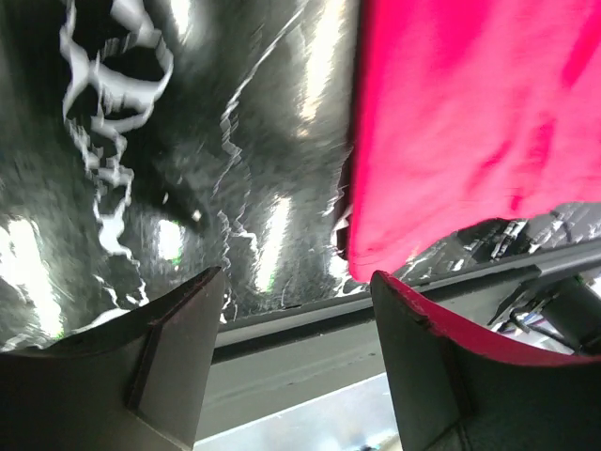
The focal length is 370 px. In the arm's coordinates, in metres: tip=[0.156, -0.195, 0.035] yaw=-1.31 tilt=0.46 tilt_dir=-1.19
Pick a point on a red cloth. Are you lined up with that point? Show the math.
Red cloth: pixel (479, 124)
Going straight down, the gripper lands at: (270, 230)
Offset right in the image ≈ 0.100 m
Offset up in the image ≈ 0.035 m
Image right, in the arm's axes = (cos(yaw), sin(yaw)) = (cos(-1.31), sin(-1.31)) = (0.258, -0.966)
Image up, in the arm's axes = (-sin(yaw), cos(yaw)) = (0.966, 0.258)
Move = offset right × image right + offset up × image up = 0.100 × (0.258, -0.966) + 0.035 × (0.966, 0.258) = (0.060, -0.088) m
Target = tip + move = (0.156, -0.195) + (0.060, -0.088) = (0.216, -0.283) m
Length of the move = √(0.060² + (-0.088)²) = 0.107 m
Lined up (within 0.02 m)? 0.107 ≥ 0.02, so no
